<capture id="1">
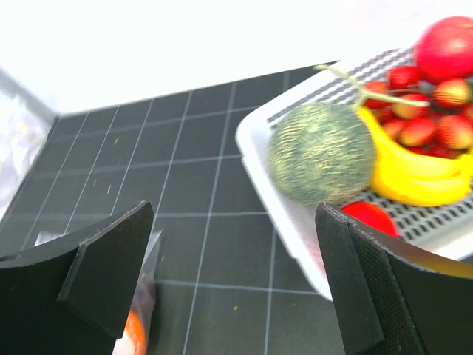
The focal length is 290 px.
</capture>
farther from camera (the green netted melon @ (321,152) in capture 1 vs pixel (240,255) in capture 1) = Pixel (240,255) in capture 1
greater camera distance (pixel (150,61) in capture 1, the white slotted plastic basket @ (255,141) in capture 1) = Pixel (150,61) in capture 1
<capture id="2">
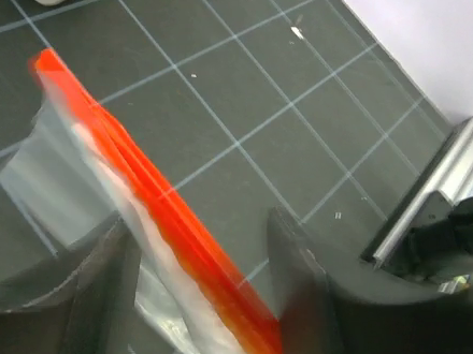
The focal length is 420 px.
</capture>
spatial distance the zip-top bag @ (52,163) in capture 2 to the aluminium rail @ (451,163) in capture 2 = 52.6 cm
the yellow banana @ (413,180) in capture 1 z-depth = 30.8 cm
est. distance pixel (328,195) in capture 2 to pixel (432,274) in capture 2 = 14.2 cm
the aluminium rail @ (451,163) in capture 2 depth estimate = 60.8 cm
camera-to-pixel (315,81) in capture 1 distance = 38.4 cm
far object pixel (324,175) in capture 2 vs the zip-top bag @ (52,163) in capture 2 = Pixel (324,175) in capture 2
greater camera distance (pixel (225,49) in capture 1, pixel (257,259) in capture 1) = Pixel (225,49) in capture 1
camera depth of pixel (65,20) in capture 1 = 56.5 cm
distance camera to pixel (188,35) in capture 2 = 47.7 cm
